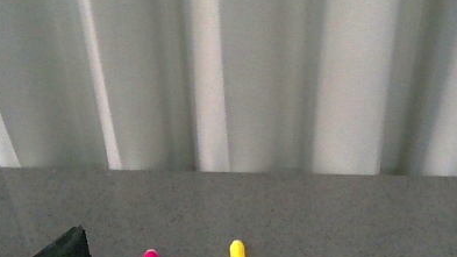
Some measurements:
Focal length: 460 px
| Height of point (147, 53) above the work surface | 0.166 meters |
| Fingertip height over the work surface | 0.288 meters |
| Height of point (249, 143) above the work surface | 0.040 meters |
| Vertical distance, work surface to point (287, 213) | 0.000 meters |
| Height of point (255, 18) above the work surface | 0.216 meters |
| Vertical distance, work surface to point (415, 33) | 0.192 meters |
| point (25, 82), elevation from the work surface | 0.129 meters |
